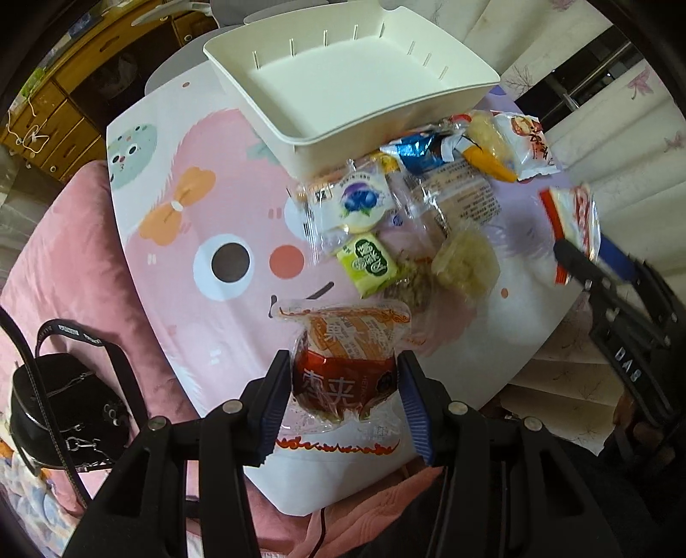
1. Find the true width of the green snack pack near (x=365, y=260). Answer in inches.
Maybe 1.6 inches.
